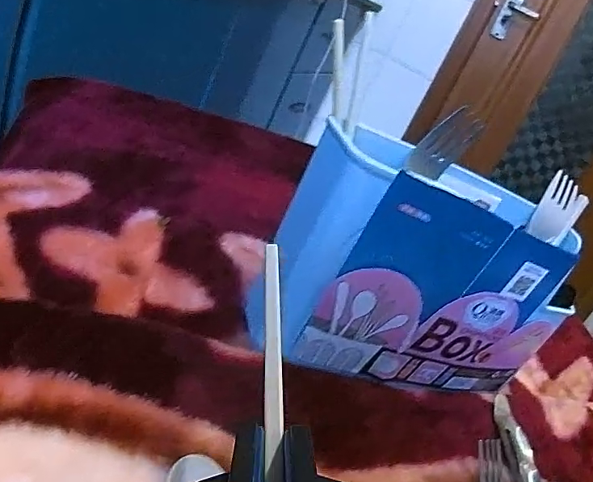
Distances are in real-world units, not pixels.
Judging from the image, how far is the spot at pixel (366, 310) from the spot at pixel (121, 431)?

about 12.6 centimetres

please estimate depth for the spot at pixel (292, 290)

about 24.3 centimetres

Estimate the distance between the camera and the spot at pixel (169, 432).

about 18.4 centimetres

